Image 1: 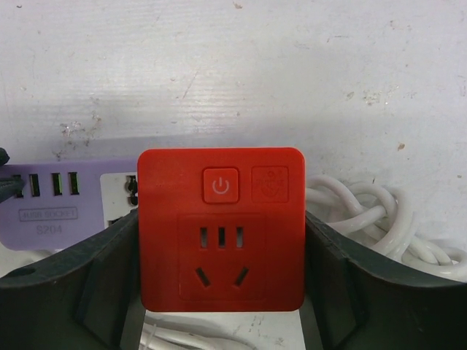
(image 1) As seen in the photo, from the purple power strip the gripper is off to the right.
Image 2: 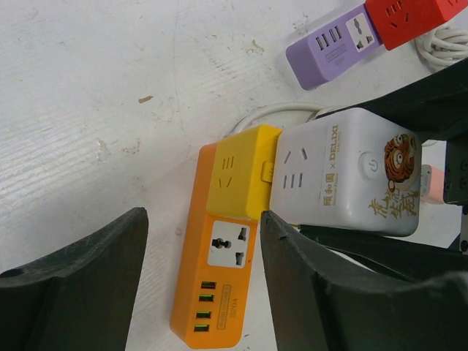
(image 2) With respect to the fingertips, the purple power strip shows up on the right side of the frame.
